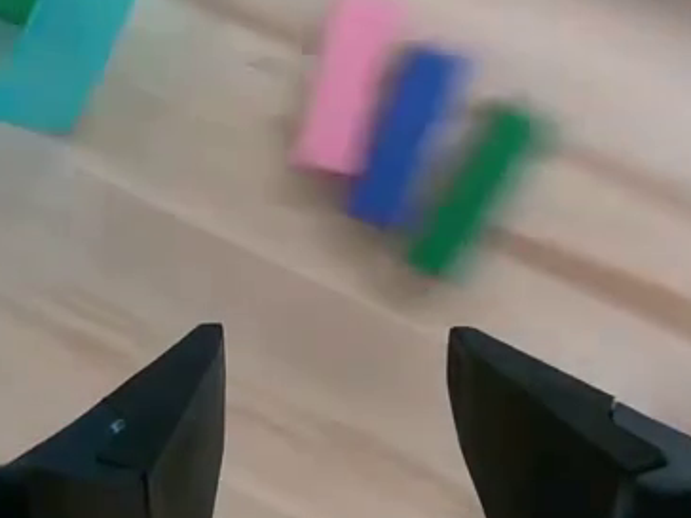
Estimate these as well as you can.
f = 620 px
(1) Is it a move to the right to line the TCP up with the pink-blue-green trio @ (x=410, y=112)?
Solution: yes
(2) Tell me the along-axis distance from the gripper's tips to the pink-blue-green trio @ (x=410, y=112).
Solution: about 15.5 centimeters
